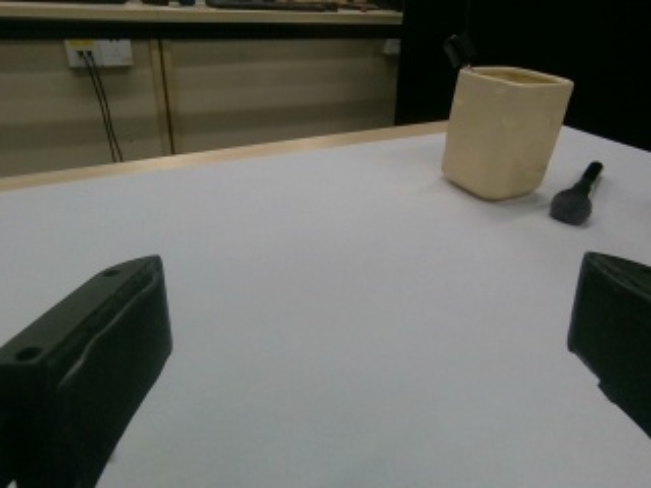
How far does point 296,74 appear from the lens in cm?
160.5

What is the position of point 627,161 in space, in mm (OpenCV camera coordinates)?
(376, -103, 545)

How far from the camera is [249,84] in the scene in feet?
5.061

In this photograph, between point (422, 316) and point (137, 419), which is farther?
point (422, 316)

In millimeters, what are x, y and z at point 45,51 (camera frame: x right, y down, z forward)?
(-760, -523, 1192)

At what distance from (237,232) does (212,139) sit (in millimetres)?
1331

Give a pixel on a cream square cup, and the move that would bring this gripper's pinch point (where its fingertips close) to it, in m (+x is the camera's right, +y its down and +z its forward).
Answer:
[507,129], offset (0.147, -0.107, 0.266)

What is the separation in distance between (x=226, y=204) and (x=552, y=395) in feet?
0.921

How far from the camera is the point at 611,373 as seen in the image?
83 millimetres

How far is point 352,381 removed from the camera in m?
0.223

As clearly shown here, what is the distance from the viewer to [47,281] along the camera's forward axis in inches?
10.89

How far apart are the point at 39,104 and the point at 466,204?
1303 mm

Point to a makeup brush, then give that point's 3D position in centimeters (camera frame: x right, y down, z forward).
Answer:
(574, 194), at (22.0, -4.4, 38.8)

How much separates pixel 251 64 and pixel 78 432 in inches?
62.85

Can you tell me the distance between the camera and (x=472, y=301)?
0.284m

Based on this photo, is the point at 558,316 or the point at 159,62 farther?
the point at 159,62

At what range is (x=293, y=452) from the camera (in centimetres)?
18.8

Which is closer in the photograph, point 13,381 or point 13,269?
point 13,381

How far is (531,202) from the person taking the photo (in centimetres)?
42.5
